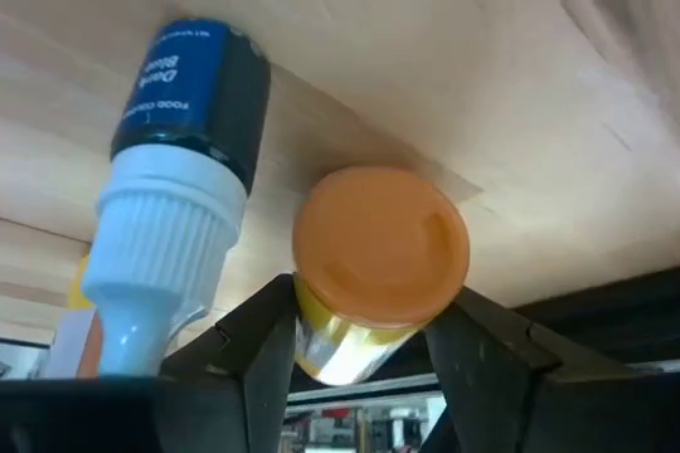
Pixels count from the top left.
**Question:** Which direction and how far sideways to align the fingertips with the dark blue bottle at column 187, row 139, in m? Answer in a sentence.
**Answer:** The side offset from the fingertips to the dark blue bottle at column 187, row 139 works out to 0.028 meters to the left.

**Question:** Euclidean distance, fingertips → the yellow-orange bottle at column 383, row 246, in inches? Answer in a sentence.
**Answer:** The distance from the fingertips to the yellow-orange bottle at column 383, row 246 is 1.4 inches.

